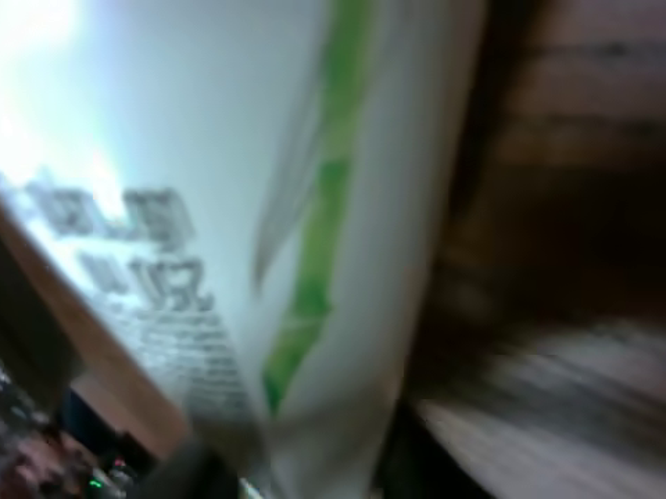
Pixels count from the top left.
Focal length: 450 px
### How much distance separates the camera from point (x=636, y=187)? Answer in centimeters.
5.3 centimeters

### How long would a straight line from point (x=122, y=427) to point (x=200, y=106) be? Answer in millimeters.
450 millimeters

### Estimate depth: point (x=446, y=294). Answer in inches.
3.1 inches

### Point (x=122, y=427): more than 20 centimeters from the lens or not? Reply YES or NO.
YES

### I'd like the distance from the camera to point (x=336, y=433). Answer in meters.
0.074 meters

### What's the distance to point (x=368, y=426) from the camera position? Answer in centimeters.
7.6 centimeters

